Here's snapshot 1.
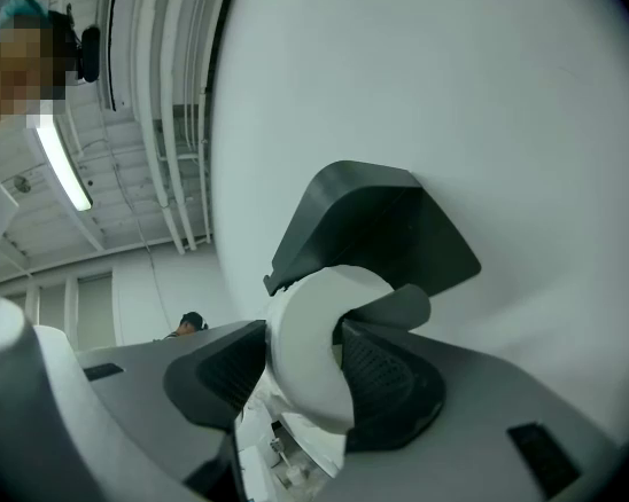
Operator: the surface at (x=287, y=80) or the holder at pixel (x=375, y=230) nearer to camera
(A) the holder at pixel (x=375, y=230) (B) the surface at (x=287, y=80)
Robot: A
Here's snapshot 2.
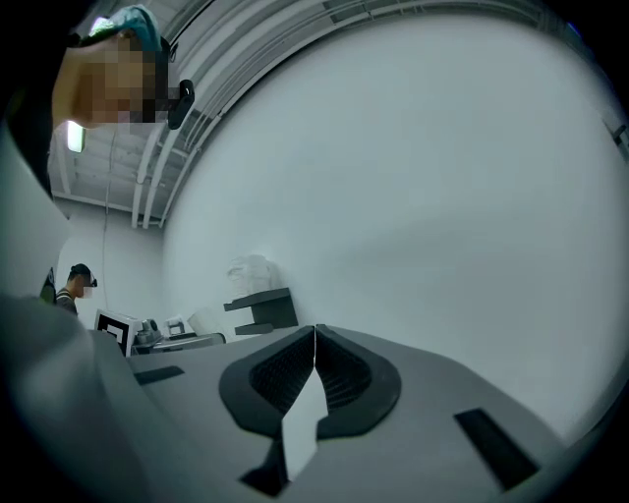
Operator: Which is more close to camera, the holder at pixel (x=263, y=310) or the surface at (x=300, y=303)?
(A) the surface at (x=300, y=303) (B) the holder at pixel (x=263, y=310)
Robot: A
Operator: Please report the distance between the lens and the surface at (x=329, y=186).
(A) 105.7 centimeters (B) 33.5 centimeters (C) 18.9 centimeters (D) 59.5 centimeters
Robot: B
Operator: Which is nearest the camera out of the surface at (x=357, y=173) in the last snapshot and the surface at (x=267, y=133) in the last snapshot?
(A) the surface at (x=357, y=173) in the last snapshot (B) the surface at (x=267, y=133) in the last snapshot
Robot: A
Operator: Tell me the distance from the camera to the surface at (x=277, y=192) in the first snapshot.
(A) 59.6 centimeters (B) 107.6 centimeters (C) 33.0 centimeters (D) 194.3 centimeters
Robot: C
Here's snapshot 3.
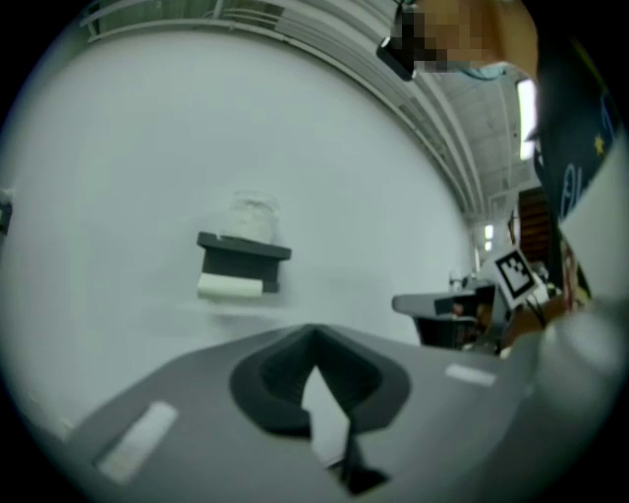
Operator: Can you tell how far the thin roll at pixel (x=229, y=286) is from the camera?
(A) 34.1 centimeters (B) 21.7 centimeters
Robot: B
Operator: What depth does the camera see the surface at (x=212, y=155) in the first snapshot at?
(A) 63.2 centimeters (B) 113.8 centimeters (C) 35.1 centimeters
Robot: B
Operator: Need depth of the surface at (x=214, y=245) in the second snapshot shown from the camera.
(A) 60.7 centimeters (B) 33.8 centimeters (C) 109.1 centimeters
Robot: A
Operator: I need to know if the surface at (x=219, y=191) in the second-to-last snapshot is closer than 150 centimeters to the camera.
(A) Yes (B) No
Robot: A
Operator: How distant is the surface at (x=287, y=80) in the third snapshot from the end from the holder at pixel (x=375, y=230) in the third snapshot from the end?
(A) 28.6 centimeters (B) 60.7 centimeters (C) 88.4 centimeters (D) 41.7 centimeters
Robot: A
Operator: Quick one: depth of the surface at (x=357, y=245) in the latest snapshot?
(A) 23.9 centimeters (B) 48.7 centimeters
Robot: B
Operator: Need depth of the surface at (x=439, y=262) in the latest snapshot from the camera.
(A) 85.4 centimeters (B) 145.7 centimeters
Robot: A
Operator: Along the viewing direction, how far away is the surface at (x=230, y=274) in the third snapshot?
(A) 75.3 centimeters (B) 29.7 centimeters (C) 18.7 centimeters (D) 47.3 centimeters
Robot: B
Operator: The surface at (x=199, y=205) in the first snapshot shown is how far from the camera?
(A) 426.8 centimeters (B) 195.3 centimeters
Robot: B
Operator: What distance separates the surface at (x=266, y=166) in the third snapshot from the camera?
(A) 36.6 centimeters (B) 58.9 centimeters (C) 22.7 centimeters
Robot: A
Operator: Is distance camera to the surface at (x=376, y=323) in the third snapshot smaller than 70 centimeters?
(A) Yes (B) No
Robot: A
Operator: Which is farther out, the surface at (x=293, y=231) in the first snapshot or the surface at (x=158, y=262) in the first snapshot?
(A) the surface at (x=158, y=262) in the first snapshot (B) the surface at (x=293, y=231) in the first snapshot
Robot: A
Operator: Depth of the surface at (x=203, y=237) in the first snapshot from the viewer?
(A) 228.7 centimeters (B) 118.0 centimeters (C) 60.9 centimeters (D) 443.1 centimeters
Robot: A
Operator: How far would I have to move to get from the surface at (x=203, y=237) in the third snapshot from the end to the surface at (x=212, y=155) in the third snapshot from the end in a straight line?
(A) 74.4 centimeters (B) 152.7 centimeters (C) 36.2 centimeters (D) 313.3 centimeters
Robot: B
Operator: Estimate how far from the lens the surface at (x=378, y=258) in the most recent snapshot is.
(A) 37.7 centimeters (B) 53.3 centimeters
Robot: B
